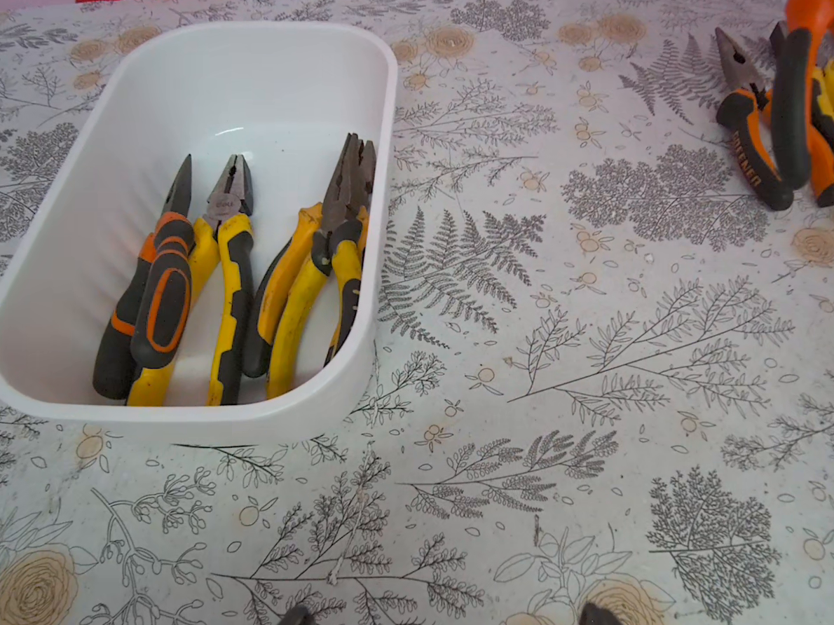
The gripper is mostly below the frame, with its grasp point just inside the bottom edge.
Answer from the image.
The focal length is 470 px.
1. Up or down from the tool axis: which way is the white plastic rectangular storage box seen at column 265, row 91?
up
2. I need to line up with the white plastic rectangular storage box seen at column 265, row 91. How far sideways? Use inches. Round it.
5 inches left
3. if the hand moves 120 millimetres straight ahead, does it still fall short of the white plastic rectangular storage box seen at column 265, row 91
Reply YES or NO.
YES
